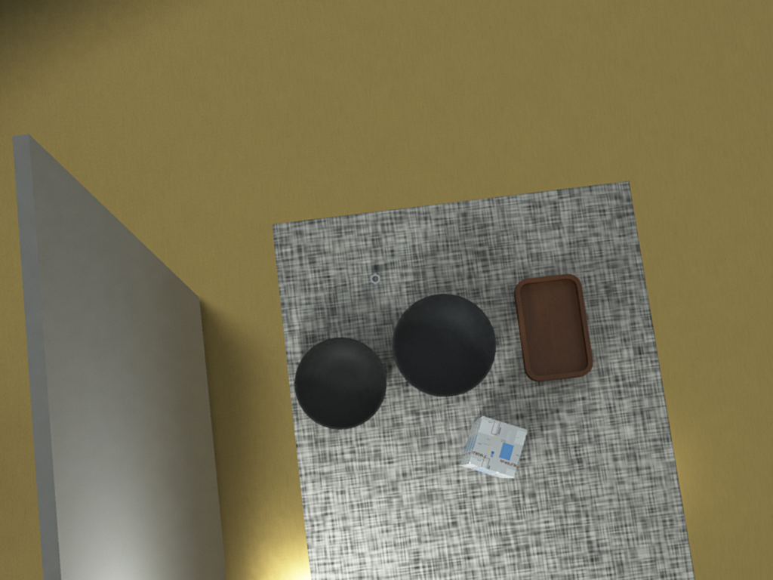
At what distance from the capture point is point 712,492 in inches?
95.89

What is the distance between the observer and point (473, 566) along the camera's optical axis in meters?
1.773

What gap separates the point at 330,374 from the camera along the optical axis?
1821mm

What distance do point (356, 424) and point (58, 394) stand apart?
0.579m

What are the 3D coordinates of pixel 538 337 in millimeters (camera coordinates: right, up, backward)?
(252, -78, -1832)

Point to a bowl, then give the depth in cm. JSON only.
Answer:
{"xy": [444, 345], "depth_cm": 182.9}

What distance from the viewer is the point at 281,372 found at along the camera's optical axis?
8.140ft

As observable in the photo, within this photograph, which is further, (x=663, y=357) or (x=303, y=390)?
(x=663, y=357)

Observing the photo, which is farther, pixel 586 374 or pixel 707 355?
pixel 707 355

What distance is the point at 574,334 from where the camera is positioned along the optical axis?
183.3cm

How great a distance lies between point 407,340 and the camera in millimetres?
1818

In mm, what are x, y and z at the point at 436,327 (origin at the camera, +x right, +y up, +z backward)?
(83, -62, -1833)

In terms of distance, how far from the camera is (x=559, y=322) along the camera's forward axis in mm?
1836

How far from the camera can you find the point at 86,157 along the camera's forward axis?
2565 millimetres

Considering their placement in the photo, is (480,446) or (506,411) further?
(506,411)

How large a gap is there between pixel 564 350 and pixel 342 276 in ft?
1.275

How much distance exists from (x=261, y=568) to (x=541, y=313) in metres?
0.963

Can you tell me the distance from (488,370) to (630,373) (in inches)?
9.66

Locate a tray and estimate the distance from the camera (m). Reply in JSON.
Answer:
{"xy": [553, 328], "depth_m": 1.835}
